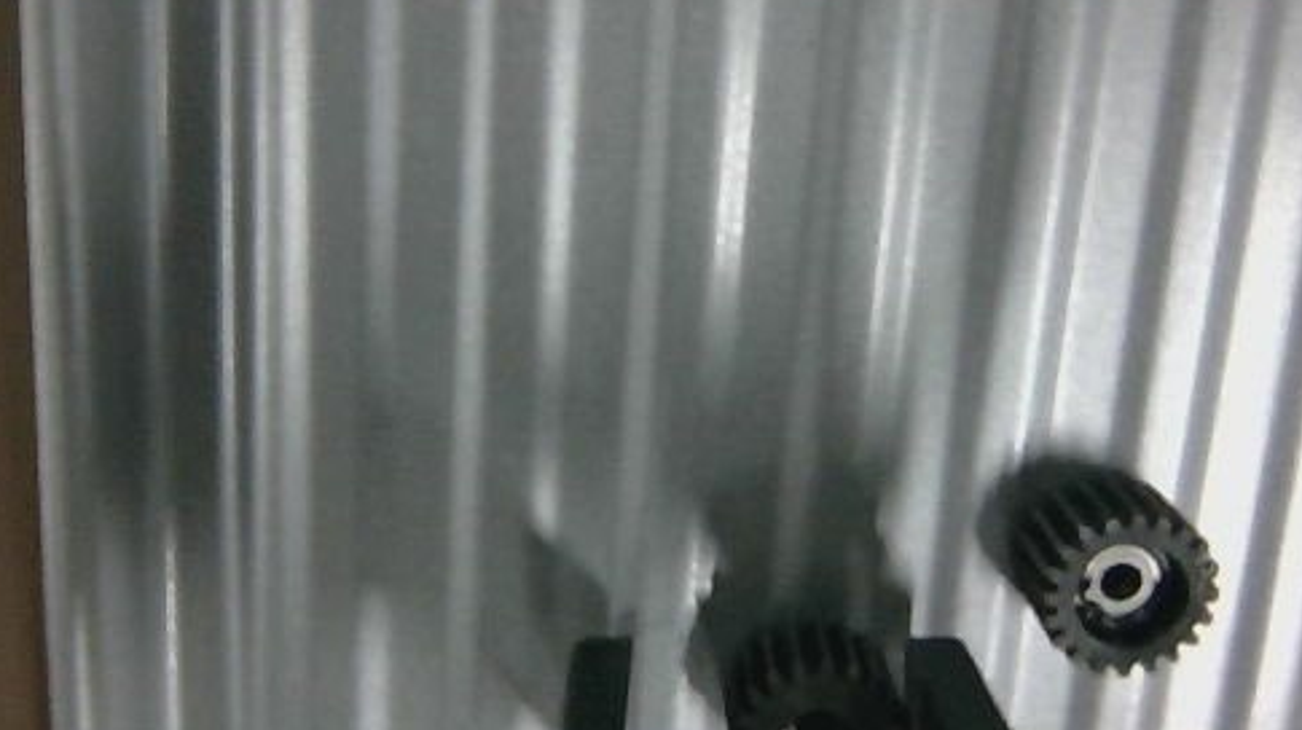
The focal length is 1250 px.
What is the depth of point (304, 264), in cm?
14.6
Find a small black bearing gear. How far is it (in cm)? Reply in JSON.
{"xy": [1115, 572], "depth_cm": 15.0}
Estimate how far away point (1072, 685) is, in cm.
16.1
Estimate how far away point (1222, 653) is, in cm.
16.1
